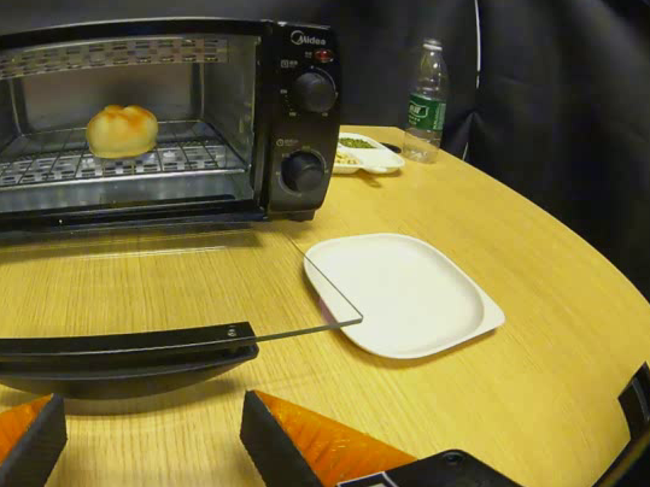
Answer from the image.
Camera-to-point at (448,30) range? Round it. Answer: ~75cm.
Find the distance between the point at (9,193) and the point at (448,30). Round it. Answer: ~92cm.
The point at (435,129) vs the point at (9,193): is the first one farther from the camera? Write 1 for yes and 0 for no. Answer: 1
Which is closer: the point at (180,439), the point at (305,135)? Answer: The point at (180,439).
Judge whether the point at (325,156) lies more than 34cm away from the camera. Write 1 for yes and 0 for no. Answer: 0
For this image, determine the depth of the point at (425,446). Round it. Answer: ~16cm.
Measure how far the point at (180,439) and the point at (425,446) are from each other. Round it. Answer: ~11cm.
